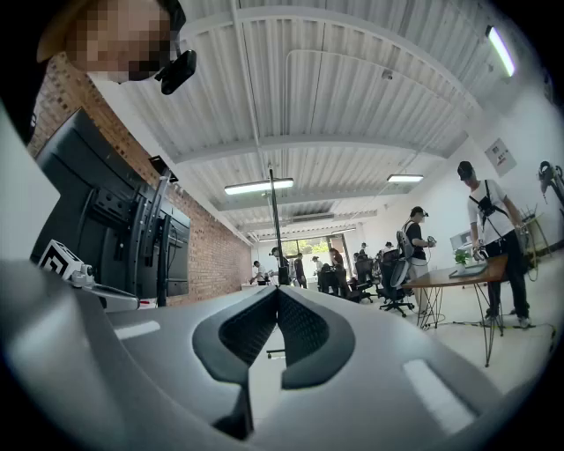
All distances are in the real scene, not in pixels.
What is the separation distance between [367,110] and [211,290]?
3.475 metres

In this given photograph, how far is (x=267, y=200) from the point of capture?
2807 mm

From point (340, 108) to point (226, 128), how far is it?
136.1cm

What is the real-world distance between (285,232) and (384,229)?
3.183 metres

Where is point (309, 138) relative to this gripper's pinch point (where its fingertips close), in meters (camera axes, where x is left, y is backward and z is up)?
(-0.342, -1.371, 1.098)

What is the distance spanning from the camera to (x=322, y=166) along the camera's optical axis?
7.024 feet

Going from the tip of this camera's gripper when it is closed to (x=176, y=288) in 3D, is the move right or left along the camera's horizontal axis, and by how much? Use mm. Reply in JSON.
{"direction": "left", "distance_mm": 682}

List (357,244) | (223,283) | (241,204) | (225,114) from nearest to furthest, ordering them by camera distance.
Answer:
(225,114), (223,283), (241,204), (357,244)

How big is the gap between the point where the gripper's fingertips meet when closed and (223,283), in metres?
2.798

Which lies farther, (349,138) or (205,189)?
(205,189)

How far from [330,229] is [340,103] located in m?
3.418

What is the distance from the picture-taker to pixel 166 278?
1.997ft

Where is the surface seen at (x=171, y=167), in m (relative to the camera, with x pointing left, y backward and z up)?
(1.409, -1.323, 0.696)

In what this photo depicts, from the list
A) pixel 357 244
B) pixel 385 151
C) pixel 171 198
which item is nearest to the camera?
pixel 171 198

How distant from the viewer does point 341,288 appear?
2065mm

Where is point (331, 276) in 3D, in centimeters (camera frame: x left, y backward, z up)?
(-93.2, -235.0, -102.0)

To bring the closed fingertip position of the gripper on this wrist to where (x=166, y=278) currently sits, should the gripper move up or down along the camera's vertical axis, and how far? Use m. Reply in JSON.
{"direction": "down", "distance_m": 0.276}

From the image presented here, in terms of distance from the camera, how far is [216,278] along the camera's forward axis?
2.182 meters

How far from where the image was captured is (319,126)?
56.48 inches

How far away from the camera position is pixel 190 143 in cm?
137.1

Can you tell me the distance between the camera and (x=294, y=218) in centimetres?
363.1

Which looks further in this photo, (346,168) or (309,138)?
(346,168)

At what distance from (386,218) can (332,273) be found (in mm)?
2902

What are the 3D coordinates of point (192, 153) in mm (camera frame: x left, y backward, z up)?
(1194, -1448, 915)

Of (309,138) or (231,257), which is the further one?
(231,257)

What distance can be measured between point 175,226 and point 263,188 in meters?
1.319

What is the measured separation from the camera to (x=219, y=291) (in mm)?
2205
